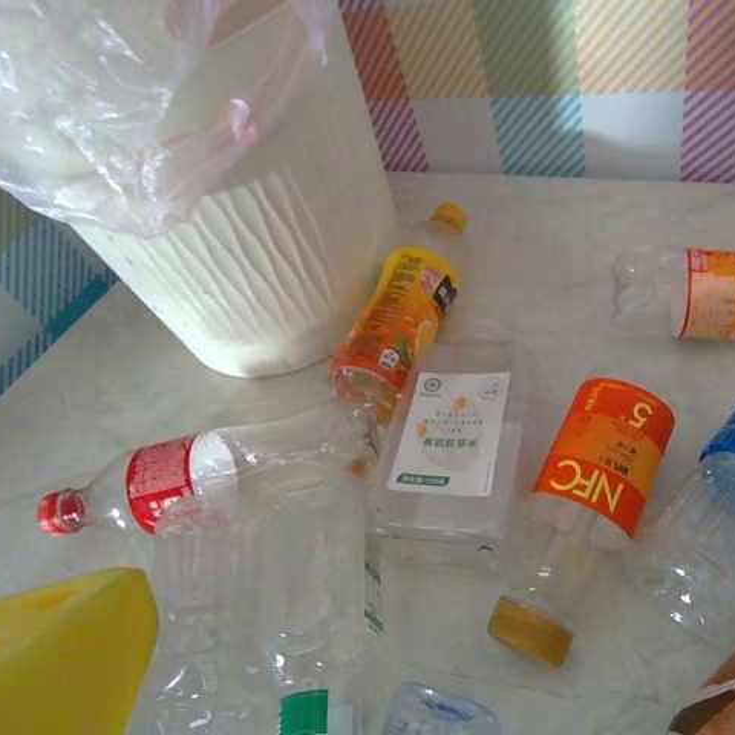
1. If you had to point to where the yellow cap seen at (536, 636) is, would you point left or right of centre?
Right.
2. From the camera's view, which of the two is not the leftmost: the brown bottle seen at (734, 703) or the yellow cap seen at (536, 636)?
The brown bottle.
